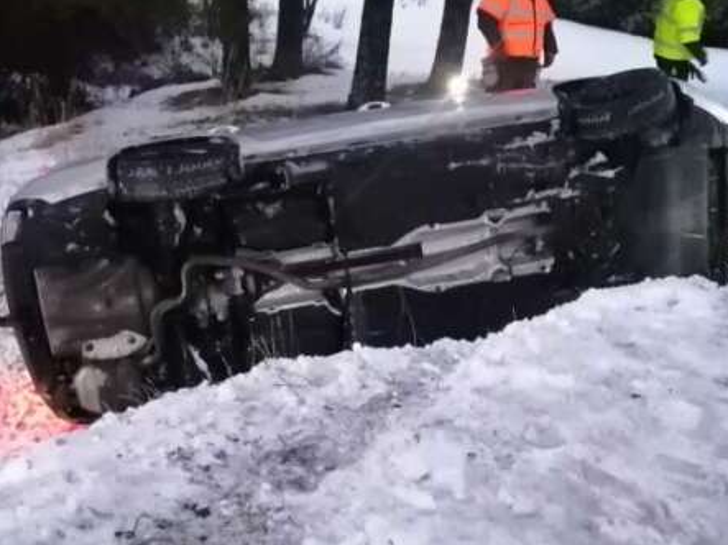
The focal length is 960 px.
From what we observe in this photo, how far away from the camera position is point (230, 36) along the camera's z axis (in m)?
10.3

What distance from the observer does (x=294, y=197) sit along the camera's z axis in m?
3.69

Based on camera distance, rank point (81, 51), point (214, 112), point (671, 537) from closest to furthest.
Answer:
point (671, 537) < point (214, 112) < point (81, 51)

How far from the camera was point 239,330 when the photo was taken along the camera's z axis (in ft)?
12.0

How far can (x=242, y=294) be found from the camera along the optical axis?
3.65 m

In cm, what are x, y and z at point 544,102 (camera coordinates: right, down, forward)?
(76, -72, 402)

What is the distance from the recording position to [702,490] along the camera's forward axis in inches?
93.2

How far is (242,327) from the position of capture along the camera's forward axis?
3658 millimetres

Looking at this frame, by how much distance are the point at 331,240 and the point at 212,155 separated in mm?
558

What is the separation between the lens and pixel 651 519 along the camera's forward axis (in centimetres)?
224

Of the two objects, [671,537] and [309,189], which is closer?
[671,537]

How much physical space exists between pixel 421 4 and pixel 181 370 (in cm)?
1473

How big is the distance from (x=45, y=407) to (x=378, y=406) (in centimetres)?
186

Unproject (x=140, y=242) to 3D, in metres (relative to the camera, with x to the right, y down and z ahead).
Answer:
(-0.83, -0.11, 3.55)

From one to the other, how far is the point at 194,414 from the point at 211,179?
3.13ft

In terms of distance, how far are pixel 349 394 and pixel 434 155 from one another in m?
1.20

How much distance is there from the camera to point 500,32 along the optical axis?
266 inches

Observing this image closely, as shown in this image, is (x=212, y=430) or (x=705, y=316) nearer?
(x=212, y=430)

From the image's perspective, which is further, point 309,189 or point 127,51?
point 127,51

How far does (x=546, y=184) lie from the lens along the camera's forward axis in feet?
13.0

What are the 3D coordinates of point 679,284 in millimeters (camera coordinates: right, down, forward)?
(1246, 48, 3790)

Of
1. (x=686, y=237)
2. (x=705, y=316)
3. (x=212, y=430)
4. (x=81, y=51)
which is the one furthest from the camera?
(x=81, y=51)

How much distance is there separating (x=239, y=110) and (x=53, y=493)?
7208 millimetres
